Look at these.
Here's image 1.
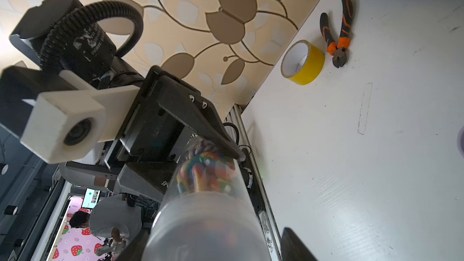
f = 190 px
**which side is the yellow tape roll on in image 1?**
right

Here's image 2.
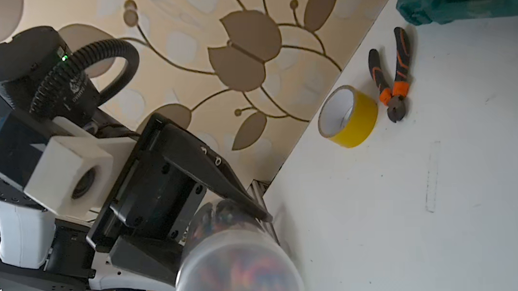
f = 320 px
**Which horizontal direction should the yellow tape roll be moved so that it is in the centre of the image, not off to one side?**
left

